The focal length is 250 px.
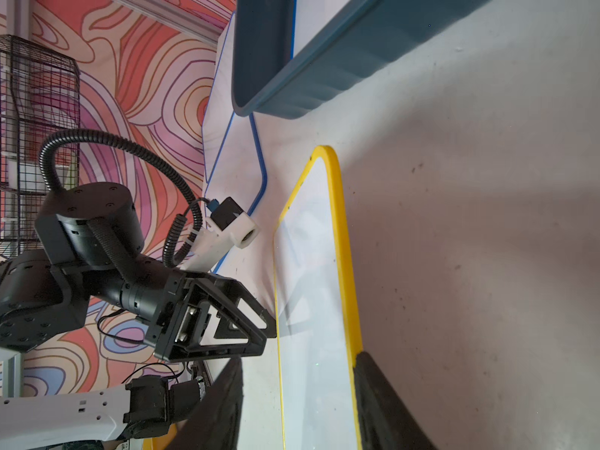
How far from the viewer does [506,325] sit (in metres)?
0.12

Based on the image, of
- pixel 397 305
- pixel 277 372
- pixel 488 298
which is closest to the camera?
pixel 488 298

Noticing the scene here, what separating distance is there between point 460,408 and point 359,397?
3.73 inches

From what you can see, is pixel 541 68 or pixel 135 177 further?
pixel 135 177

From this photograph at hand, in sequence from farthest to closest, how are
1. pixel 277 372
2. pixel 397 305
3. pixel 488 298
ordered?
pixel 277 372
pixel 397 305
pixel 488 298

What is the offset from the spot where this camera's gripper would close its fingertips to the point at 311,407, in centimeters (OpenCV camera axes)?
(0.5, 5.0, 5.4)

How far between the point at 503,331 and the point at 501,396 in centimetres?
3.0

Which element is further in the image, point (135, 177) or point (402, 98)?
point (135, 177)

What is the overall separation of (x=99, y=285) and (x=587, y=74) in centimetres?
38.0

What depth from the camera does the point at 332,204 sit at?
0.11 metres

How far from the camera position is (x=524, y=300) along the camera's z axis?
0.388ft

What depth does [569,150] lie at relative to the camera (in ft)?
0.36

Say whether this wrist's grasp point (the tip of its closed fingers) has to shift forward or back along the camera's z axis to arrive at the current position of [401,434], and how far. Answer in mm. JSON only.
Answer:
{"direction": "back", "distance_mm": 36}

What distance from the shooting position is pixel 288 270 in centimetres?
21.1

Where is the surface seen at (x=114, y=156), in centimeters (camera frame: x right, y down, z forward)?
(-46.4, -16.0, 63.4)

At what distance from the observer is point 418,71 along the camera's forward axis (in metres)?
0.17

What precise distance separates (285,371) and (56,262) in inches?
9.01

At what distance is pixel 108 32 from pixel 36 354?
0.75 metres

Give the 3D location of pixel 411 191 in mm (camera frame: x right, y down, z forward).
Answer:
(75, -21, 170)

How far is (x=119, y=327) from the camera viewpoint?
714mm

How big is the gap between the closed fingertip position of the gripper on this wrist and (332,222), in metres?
0.06

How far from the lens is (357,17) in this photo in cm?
12.8

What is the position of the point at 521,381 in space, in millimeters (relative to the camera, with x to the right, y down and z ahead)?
(104, 68, 118)

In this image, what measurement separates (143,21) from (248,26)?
0.53 m

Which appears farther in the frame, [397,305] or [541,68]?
[397,305]

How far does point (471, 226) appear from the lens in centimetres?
13.9

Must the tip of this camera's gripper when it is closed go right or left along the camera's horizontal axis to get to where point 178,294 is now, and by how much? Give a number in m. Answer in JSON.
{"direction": "left", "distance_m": 0.114}
